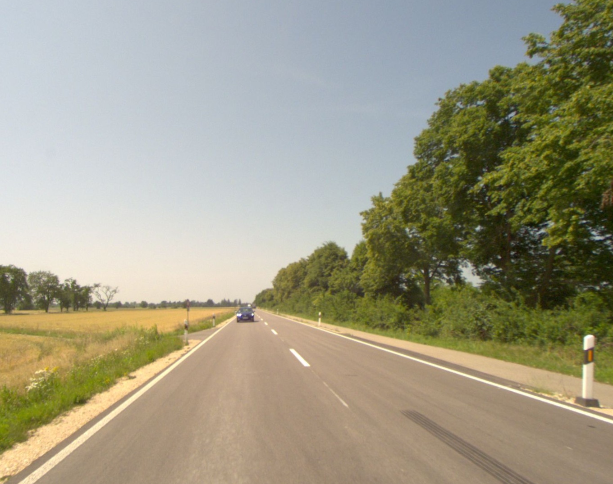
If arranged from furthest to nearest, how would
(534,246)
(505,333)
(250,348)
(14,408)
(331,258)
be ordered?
1. (331,258)
2. (534,246)
3. (505,333)
4. (250,348)
5. (14,408)

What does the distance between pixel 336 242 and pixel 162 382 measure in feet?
217

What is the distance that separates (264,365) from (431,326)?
575 inches

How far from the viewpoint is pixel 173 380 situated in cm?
876

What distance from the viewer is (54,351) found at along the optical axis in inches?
729

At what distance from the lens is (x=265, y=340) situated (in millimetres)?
18576

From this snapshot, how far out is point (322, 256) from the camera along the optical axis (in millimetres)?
72770

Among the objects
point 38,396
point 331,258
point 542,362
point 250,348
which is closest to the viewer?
point 38,396

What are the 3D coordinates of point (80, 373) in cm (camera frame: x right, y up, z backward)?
(-605, -347, -983)

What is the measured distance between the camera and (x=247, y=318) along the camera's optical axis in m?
38.8

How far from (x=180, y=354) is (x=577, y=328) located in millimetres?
13003

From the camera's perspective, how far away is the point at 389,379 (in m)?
9.16

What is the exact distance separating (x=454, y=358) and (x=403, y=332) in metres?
11.3

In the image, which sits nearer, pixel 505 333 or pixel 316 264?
pixel 505 333

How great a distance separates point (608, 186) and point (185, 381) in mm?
14014

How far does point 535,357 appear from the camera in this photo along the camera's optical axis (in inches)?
553

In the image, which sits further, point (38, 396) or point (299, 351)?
point (299, 351)

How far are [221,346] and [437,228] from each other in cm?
1341

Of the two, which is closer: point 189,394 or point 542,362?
point 189,394

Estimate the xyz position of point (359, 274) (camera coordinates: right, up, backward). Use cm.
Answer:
(608, -425, -5224)

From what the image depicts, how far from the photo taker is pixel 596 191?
14.4 meters

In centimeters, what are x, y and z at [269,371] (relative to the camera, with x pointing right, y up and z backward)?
(-95, -324, -991)

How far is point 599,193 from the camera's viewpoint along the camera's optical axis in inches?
564
